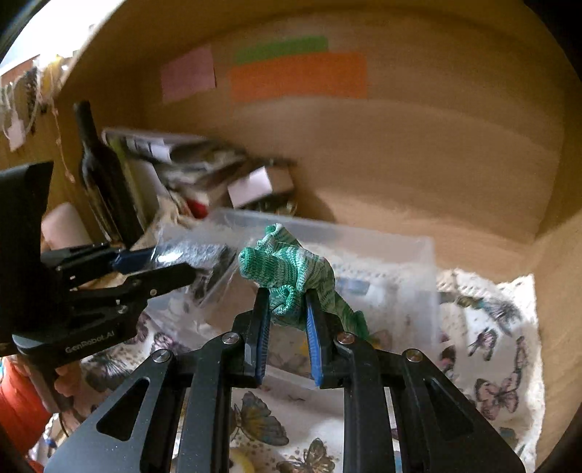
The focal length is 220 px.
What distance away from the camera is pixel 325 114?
0.267 metres

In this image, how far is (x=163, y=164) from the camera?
0.885 feet

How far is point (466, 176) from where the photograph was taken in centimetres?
22.3

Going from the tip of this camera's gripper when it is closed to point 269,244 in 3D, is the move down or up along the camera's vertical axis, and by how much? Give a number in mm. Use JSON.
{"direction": "up", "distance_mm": 35}

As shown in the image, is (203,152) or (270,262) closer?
(270,262)

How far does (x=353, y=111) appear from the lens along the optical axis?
0.249 meters

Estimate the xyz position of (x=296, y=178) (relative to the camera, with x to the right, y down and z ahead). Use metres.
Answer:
(0.013, -0.099, 0.347)

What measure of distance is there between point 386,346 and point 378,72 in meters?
0.309

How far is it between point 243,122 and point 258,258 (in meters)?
0.298

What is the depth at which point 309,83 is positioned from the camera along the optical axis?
246mm

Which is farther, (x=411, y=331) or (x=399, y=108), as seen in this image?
(x=399, y=108)

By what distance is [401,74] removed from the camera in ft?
0.622

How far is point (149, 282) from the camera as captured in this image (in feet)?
0.415

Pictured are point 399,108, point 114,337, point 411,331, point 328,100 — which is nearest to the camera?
point 114,337

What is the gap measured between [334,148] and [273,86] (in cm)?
12.8

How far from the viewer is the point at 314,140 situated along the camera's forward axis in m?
0.296

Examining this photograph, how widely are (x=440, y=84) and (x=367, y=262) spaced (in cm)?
24.7

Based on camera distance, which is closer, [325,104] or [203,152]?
[325,104]

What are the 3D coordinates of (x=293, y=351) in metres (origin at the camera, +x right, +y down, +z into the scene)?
(0.005, 0.106, 0.197)

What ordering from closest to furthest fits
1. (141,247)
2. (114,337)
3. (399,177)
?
(114,337) < (399,177) < (141,247)

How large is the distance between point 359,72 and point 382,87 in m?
0.033

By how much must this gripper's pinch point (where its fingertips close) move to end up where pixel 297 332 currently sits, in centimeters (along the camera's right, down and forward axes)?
(0.8, 5.5, 8.5)

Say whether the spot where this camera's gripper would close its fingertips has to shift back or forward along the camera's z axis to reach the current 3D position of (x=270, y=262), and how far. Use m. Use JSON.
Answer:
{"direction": "back", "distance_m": 0.020}

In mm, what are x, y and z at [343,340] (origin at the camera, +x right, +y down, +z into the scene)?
(21, 37, 76)

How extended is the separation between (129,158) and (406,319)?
0.451 meters

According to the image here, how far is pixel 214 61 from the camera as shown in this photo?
263 mm

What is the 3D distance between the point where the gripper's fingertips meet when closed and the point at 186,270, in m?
0.081
